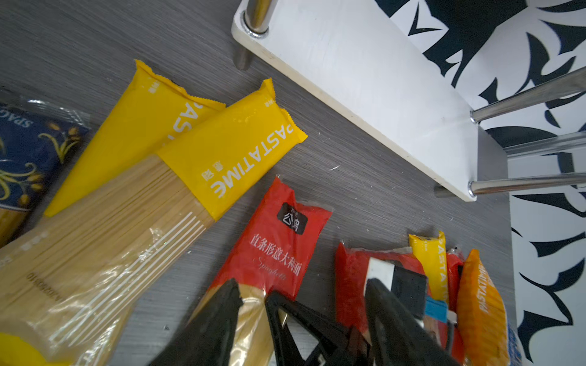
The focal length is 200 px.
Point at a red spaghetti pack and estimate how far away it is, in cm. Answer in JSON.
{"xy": [267, 262], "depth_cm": 21.3}
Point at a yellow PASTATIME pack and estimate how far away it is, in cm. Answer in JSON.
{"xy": [220, 158], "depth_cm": 20.8}
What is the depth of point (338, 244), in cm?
30.3
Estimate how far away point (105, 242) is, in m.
0.152
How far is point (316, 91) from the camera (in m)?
0.254
